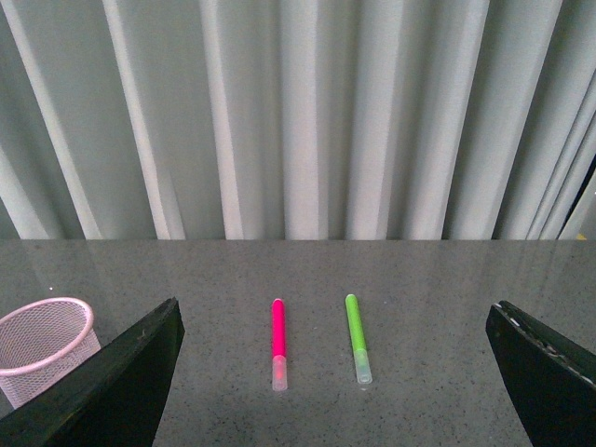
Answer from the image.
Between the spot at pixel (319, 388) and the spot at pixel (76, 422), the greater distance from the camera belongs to the spot at pixel (319, 388).
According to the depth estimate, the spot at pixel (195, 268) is 590 millimetres from the camera.
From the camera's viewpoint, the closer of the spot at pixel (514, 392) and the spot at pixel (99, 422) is the spot at pixel (99, 422).
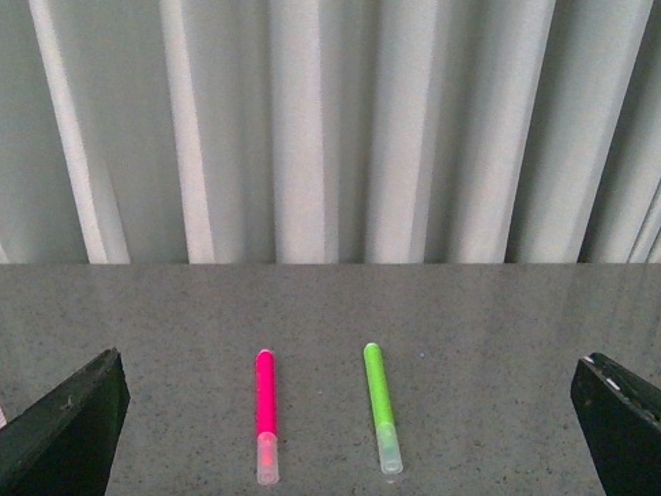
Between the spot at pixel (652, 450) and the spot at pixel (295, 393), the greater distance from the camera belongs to the spot at pixel (295, 393).
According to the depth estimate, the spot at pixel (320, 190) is 617 millimetres from the camera.
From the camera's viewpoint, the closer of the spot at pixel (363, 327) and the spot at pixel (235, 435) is the spot at pixel (235, 435).
